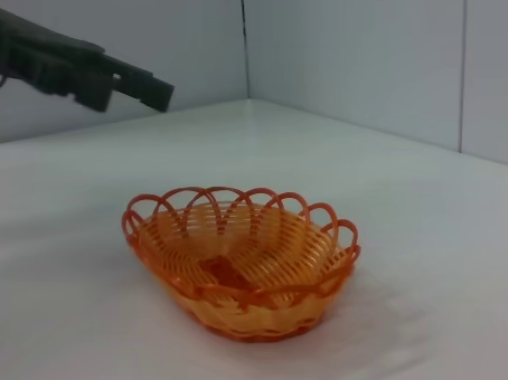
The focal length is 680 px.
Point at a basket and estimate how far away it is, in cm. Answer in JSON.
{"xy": [251, 267], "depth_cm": 43.4}
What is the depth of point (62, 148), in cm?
80.9
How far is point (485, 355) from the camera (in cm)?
34.6
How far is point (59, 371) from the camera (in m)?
0.36
